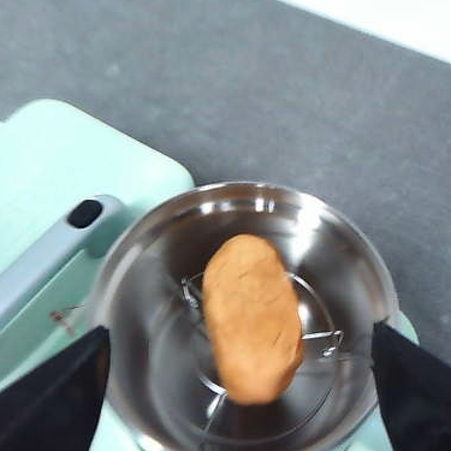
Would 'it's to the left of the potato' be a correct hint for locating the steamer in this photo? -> no
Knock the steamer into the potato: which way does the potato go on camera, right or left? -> left
